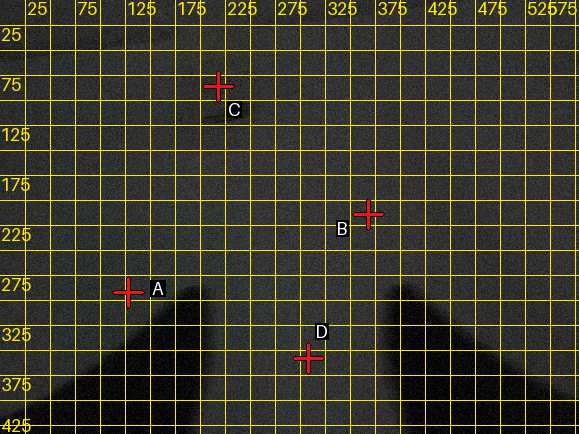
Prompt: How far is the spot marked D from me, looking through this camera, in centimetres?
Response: It's roughly 34.5 cm from the lens.

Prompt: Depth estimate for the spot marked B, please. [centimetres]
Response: About 43.2 cm from the camera.

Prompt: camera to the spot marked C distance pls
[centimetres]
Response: Depth: 39.8 cm.

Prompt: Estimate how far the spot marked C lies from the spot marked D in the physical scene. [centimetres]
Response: Roughly 24.4 cm.

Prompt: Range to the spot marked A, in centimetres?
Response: I'd estimate 37.8 cm.

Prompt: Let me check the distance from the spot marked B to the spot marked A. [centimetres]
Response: Looks like 22.9 cm.

